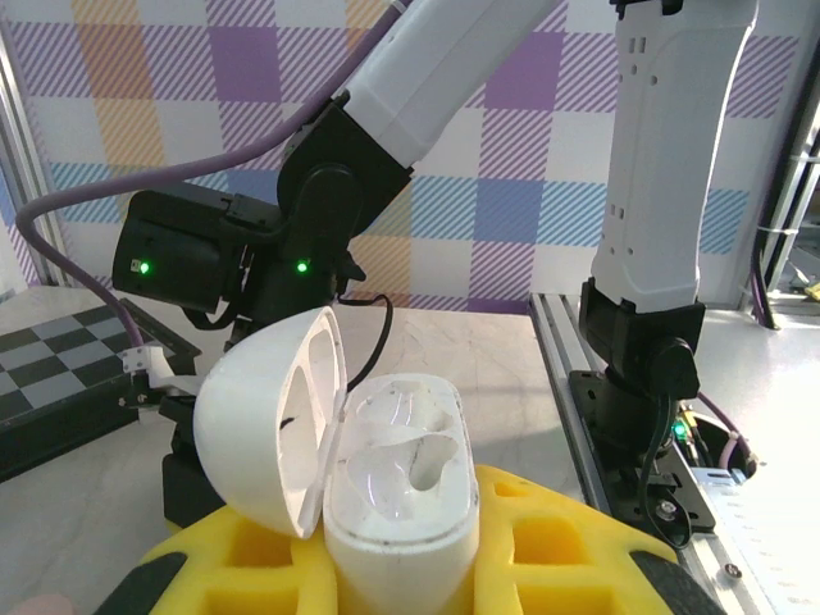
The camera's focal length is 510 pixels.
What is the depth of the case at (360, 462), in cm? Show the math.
Real span ~ 4.1 cm
Endpoints: (233, 348), (472, 563)
Span in pixels = sqrt((472 - 233)**2 + (563 - 348)**2) = 321 px
Distance from the camera = focal length * real span / span in pixels = 510 * 4.1 / 321 = 6.5 cm
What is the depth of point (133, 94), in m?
0.672
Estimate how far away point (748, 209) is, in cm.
65.0
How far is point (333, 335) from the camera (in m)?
0.092
